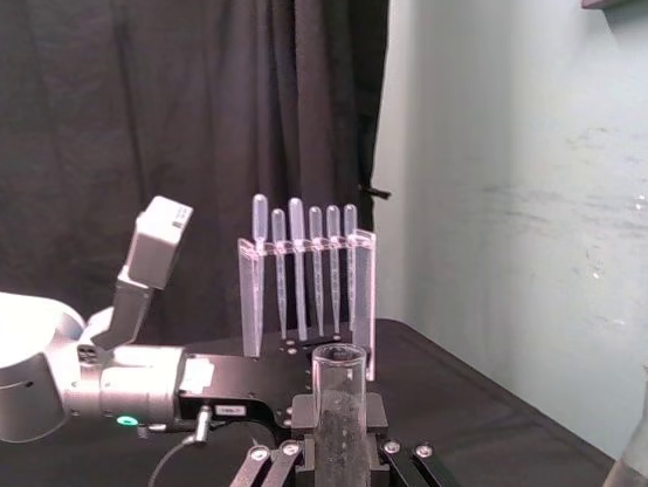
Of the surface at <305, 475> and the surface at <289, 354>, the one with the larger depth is the surface at <289, 354>.
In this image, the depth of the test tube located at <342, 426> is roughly 14.4 cm.
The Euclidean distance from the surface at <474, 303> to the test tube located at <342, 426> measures 96.0 cm.
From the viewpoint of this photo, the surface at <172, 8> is 104.4 cm away.
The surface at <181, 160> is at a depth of 112.7 cm.
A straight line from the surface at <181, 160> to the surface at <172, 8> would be 34.8 cm long.
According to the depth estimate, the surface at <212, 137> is 112.2 cm from the camera.
